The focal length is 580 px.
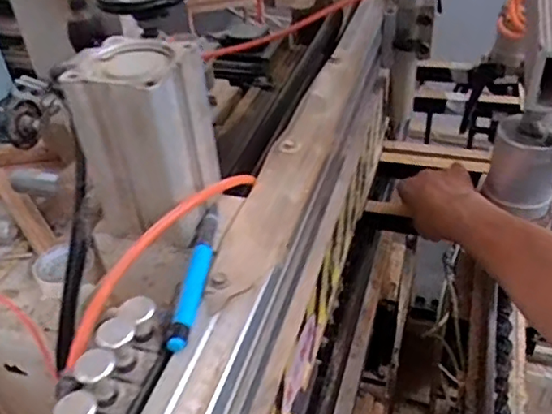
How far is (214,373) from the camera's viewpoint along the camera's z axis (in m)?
0.330

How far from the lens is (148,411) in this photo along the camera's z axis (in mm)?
304

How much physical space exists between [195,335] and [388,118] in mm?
648

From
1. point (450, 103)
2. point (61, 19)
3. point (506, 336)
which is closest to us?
point (506, 336)

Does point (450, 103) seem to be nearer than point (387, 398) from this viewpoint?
Yes

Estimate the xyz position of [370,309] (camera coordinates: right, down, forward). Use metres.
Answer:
(0.142, 0.154, 0.865)

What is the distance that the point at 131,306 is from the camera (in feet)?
1.063

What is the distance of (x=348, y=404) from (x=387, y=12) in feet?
1.714

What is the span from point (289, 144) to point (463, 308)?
522 millimetres

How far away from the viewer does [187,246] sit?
396 mm

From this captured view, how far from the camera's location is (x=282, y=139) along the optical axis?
19.76 inches

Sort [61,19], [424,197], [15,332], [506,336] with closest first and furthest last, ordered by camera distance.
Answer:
[424,197], [506,336], [15,332], [61,19]

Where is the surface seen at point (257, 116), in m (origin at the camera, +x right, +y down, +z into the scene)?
(-0.032, -0.158, 1.009)

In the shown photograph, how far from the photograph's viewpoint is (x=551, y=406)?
1.450m

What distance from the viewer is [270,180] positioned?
0.451 metres

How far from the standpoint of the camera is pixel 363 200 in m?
0.770

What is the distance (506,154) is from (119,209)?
0.434 m

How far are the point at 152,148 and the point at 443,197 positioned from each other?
38.9cm

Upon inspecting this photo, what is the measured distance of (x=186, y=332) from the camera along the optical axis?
1.083ft

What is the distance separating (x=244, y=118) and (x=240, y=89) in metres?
0.067

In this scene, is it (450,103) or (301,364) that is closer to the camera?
(301,364)

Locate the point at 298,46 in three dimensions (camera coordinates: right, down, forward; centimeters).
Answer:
(4.6, -33.0, 118.7)

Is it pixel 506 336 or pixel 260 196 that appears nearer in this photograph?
pixel 260 196
